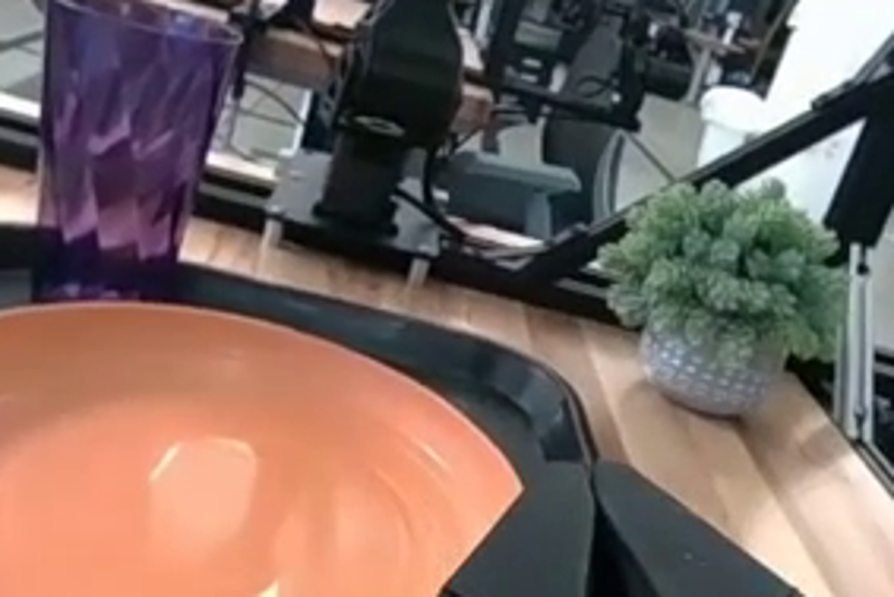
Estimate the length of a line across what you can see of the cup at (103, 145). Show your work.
Real size: about 7.6 cm
Edges: (42, 142), (206, 152)
Apparent size = sqrt((206 - 42)^2 + (152 - 142)^2) = 164 px
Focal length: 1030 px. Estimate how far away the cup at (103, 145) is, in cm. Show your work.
Distance = focal length * real size / apparent size = 1030 * 7.6 / 164 = 47.7 cm
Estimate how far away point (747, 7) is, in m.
4.61
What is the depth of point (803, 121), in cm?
74.0
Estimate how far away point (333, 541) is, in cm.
40.9
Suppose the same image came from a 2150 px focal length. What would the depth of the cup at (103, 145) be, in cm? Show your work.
Distance = focal length * real size / apparent size = 2150 * 7.6 / 164 = 99.6 cm
